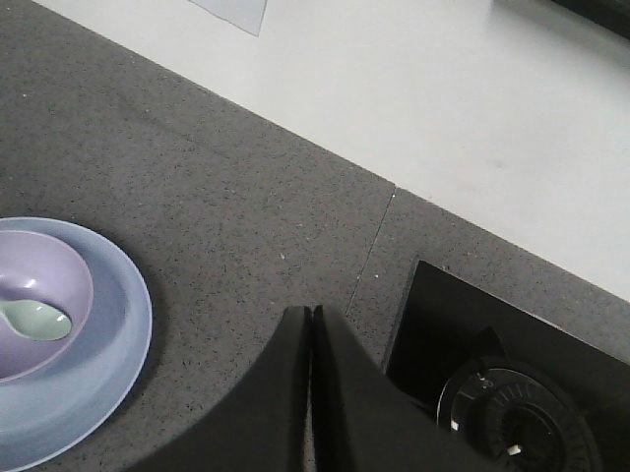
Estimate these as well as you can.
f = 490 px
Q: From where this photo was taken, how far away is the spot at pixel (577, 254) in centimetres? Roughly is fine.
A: 64 cm
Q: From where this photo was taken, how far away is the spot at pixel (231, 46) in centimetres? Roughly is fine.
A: 60 cm
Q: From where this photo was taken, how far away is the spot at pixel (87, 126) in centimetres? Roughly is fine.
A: 57 cm
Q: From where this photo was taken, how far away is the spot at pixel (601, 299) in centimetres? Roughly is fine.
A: 65 cm
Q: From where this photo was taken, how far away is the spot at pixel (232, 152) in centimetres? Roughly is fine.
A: 61 cm
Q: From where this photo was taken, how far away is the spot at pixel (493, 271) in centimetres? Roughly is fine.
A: 62 cm
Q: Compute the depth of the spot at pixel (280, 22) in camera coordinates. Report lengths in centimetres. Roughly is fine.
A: 55 cm
